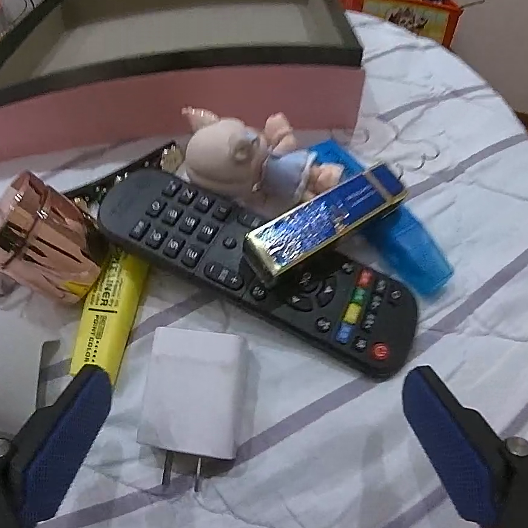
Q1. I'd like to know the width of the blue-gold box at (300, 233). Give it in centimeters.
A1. Close to 2.0 centimeters.

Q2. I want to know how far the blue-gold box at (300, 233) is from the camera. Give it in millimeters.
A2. I'd say 143 millimeters.

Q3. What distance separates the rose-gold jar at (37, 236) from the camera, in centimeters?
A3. I'd say 13.6 centimeters.

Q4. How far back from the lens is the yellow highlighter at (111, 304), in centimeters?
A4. The depth is 15.6 centimeters.

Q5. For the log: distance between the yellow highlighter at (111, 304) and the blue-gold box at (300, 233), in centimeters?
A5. My estimate is 8.7 centimeters.

